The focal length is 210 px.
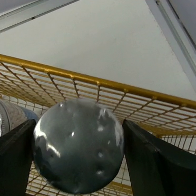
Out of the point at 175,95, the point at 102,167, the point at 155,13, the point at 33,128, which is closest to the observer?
the point at 102,167

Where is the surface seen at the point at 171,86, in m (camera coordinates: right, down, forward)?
(0.117, -0.018, 0.343)

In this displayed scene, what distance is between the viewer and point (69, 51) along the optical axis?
35.1 cm

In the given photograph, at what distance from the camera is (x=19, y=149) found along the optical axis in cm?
10.8

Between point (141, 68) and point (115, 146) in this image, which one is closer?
point (115, 146)

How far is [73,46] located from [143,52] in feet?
0.383

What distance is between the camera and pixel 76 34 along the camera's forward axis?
357mm

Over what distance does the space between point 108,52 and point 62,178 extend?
0.891 feet

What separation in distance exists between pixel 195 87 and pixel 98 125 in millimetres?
291

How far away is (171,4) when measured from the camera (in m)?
0.402

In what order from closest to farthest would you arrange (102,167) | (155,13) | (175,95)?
(102,167)
(175,95)
(155,13)

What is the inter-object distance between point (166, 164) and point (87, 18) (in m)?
0.333

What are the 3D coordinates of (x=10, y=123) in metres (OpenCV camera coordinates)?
(-0.066, 0.020, 0.151)

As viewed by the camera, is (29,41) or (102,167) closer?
(102,167)

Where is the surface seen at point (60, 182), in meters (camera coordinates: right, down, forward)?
(-0.020, 0.045, 0.108)

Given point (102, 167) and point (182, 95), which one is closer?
point (102, 167)

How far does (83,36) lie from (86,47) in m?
0.021

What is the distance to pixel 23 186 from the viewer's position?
0.117 meters

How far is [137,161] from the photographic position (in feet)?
0.367

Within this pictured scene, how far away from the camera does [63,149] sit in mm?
109

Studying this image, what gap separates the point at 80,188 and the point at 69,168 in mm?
12

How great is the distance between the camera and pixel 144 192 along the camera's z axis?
10.1 centimetres

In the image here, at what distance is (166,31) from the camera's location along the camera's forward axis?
14.69 inches
